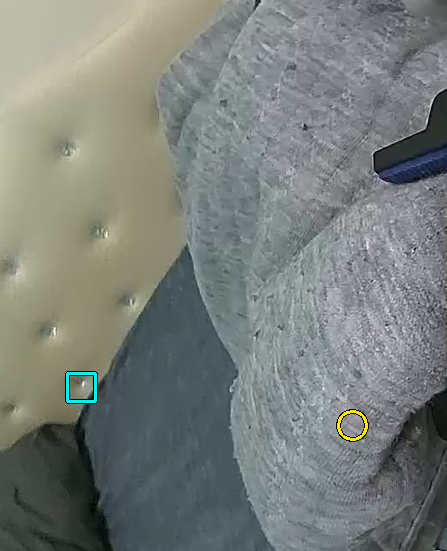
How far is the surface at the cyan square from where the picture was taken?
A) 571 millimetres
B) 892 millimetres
B) 892 millimetres
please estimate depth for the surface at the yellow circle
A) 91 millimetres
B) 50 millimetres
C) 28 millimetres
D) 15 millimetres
A) 91 millimetres
